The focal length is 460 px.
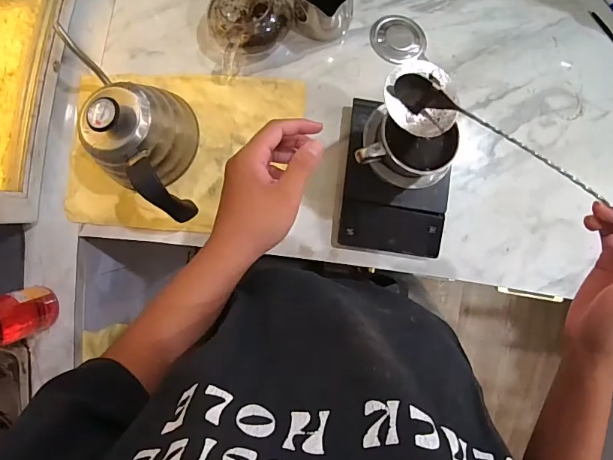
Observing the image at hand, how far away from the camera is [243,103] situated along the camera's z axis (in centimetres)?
57.3

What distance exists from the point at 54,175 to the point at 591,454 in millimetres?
695

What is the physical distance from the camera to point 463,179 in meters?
0.58

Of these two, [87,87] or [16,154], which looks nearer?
[16,154]

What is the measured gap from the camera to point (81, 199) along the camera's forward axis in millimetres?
567

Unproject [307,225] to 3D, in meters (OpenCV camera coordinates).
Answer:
(0.001, -0.006, 0.578)

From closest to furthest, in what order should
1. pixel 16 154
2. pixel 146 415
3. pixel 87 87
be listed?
pixel 146 415 < pixel 16 154 < pixel 87 87

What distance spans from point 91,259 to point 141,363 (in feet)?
1.05

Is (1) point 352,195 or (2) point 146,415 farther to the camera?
(1) point 352,195

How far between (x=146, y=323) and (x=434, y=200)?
365 mm

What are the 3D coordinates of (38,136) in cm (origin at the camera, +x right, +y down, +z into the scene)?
(-34.4, -13.7, 52.8)

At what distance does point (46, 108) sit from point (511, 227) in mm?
641

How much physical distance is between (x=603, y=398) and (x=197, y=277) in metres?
0.36

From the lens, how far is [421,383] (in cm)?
30.0

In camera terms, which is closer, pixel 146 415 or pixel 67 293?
pixel 146 415

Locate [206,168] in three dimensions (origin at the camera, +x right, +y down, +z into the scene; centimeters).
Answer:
(-12.4, -7.9, 57.2)

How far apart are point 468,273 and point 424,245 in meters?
0.08

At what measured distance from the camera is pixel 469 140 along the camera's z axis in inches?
23.06

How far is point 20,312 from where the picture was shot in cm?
48.8

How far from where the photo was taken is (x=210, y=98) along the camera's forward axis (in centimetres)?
56.9

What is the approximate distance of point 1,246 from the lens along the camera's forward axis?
55.1 centimetres

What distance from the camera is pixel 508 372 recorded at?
1.43m

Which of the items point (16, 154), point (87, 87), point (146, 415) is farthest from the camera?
point (87, 87)
